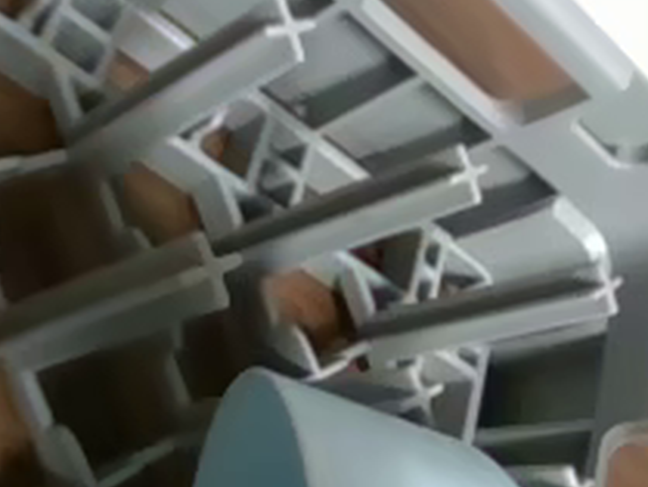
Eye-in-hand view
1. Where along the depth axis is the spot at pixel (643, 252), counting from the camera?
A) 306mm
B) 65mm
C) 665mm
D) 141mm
A)
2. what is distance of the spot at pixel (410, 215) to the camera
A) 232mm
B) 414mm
A)
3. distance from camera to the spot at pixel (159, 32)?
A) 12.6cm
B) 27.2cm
B)
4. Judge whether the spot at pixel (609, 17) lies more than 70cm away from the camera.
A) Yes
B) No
B)
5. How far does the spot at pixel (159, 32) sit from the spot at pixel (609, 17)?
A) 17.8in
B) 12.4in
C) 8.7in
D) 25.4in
C)
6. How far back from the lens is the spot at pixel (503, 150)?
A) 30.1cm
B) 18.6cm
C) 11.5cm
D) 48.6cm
A)
